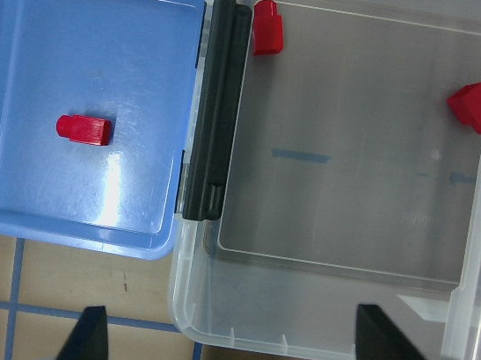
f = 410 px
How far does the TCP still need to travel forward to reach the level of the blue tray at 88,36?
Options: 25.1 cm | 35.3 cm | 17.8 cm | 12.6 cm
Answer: 35.3 cm
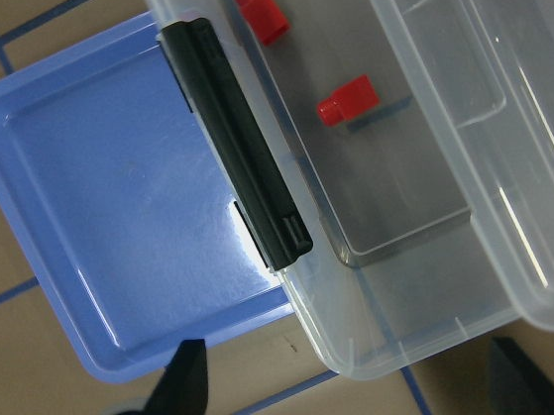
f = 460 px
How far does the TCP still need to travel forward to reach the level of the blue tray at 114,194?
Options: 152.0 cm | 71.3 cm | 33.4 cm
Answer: 33.4 cm
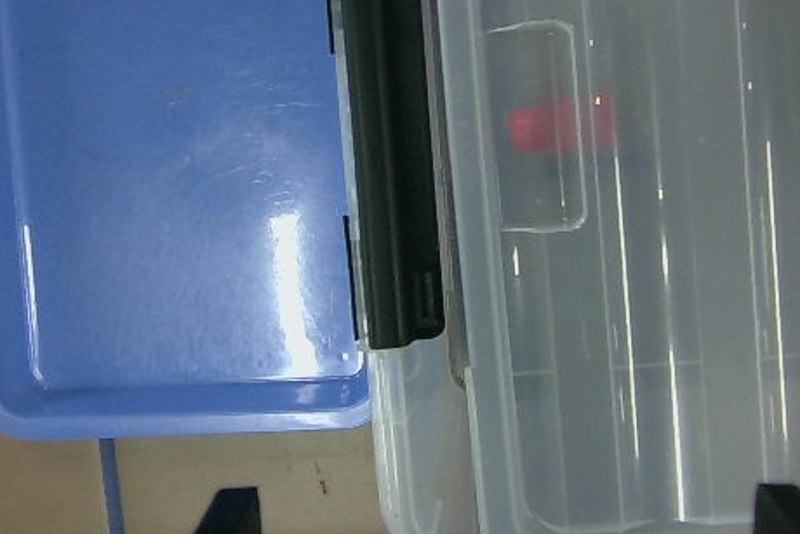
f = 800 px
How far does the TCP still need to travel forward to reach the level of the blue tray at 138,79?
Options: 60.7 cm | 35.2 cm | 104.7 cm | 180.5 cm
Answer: 35.2 cm
